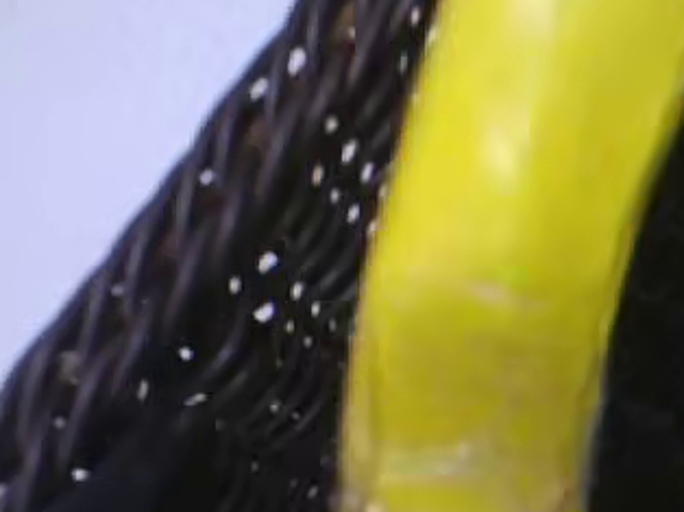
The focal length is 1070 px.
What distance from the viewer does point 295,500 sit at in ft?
0.63

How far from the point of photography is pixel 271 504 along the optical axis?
0.19m

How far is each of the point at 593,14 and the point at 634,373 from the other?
0.412ft

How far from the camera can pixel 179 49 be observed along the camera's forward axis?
11.02 inches

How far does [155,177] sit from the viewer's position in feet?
0.89

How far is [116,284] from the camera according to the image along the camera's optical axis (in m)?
0.15

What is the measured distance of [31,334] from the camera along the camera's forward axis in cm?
26.7

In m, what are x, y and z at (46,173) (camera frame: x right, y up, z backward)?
(-0.076, 0.022, -0.281)

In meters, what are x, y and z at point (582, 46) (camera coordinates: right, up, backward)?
(0.023, 0.020, -0.101)

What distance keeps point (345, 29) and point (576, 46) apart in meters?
0.05

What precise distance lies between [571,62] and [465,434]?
0.125 ft

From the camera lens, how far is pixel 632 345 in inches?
8.41

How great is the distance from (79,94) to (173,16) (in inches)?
1.28

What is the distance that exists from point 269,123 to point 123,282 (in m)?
0.03

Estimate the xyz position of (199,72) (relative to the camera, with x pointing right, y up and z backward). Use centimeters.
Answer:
(-3.7, 4.7, -27.6)

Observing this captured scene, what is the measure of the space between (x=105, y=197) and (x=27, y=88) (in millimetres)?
44

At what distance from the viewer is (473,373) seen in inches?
4.13

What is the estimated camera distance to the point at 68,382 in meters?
0.14

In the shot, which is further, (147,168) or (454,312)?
(147,168)
